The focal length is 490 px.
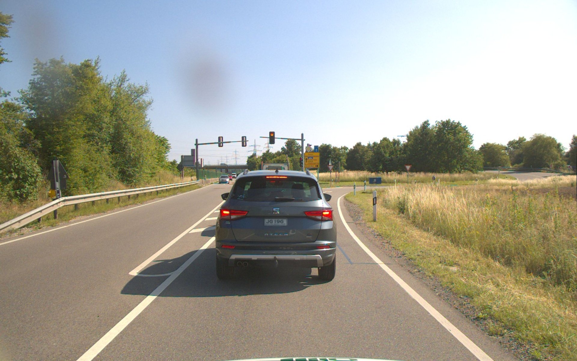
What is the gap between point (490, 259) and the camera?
961 centimetres

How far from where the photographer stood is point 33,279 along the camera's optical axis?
287 inches

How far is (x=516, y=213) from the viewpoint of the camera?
1246 cm

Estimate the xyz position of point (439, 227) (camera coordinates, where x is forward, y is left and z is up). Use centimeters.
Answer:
(1461, -441, -143)

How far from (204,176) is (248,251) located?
64810 millimetres

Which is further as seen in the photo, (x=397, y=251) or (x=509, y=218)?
(x=509, y=218)

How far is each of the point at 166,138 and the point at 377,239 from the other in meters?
48.7

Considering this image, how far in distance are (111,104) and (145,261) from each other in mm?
27417

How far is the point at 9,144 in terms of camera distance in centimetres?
1857

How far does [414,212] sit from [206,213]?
8.10 metres

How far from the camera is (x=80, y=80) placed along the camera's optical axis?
23939mm

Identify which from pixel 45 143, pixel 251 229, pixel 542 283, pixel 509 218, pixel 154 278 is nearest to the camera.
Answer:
pixel 251 229

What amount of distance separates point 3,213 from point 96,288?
43.2 ft

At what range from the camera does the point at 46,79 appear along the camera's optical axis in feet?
76.7

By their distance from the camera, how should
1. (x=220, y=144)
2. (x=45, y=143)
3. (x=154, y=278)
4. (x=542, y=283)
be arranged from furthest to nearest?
(x=220, y=144), (x=45, y=143), (x=542, y=283), (x=154, y=278)

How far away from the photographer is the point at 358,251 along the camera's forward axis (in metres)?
10.2

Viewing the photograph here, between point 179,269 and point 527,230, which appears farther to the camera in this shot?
point 527,230

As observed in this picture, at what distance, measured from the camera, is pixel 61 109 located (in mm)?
23809

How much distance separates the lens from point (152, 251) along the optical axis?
10000 millimetres

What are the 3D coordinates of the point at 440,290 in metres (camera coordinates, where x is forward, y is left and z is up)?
(6.76, -2.04, -1.50)

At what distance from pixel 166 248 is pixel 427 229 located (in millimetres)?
8706

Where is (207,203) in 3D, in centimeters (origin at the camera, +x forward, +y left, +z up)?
(2687, 475, -137)
